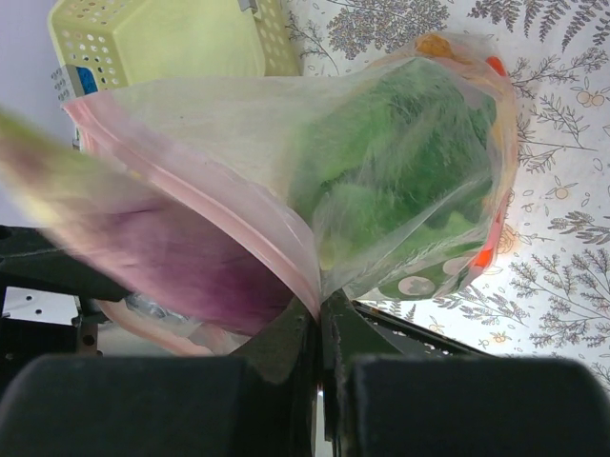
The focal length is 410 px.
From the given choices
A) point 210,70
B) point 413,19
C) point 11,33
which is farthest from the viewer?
point 11,33

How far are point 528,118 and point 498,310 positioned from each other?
177 mm

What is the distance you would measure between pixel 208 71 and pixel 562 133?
1.299 feet

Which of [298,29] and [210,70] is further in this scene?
[210,70]

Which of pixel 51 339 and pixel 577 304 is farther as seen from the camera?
pixel 577 304

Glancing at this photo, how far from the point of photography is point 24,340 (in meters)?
0.20

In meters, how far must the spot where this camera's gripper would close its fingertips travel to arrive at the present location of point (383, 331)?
0.32

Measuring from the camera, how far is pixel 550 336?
36.2cm

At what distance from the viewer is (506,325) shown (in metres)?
0.38

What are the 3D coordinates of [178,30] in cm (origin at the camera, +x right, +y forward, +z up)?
(-15.9, 52.7, 25.0)

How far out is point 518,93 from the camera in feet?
1.11

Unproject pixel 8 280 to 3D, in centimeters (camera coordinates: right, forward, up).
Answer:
(-12.8, 18.2, -2.3)

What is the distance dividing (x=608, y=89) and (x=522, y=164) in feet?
0.27

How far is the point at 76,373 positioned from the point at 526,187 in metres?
0.38

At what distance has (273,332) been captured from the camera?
91mm

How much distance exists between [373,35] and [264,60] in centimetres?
11.0

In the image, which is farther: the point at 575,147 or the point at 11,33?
the point at 11,33

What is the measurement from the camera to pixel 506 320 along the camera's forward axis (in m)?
0.38

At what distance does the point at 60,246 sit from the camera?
0.18m

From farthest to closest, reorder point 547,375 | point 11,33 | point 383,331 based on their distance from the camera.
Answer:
point 11,33 > point 383,331 > point 547,375

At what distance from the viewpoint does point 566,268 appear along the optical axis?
0.34 metres

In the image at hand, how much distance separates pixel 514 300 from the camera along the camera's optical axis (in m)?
0.37

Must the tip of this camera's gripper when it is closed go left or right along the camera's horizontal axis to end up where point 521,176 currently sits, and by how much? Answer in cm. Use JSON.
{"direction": "right", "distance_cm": 18.3}

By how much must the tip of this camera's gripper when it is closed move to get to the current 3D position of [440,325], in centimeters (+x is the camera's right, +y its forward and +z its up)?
(13.4, 26.7, -7.9)

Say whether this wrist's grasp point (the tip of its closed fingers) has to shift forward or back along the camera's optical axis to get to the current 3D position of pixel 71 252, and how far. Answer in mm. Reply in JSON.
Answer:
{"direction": "forward", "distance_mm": 29}

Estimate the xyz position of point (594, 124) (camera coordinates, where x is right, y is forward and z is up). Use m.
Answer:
(0.229, 0.314, 0.083)

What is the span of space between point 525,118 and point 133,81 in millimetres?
509
